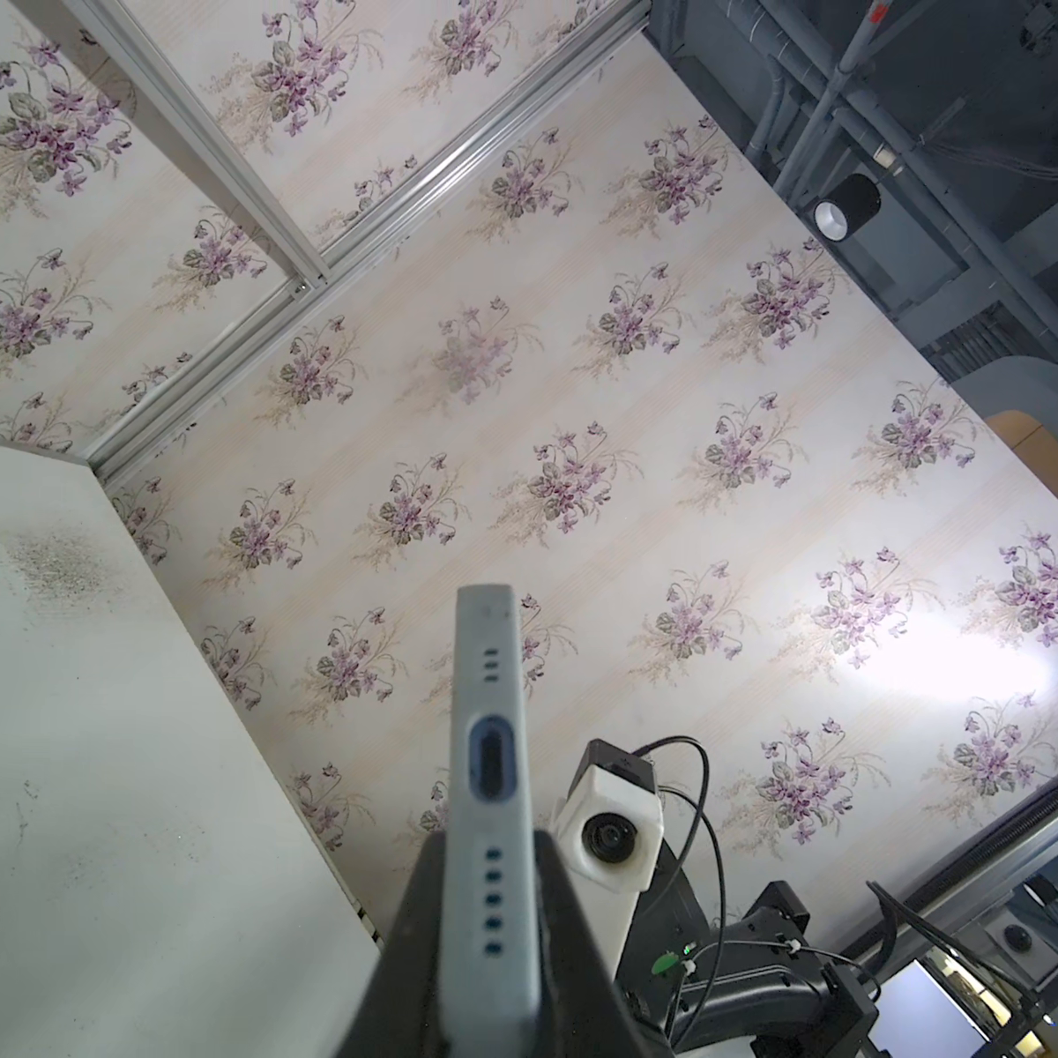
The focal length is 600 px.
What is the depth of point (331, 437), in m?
0.831
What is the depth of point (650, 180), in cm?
81.0
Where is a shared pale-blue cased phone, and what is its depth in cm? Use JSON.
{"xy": [487, 942], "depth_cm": 6.6}
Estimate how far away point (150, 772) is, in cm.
55.1
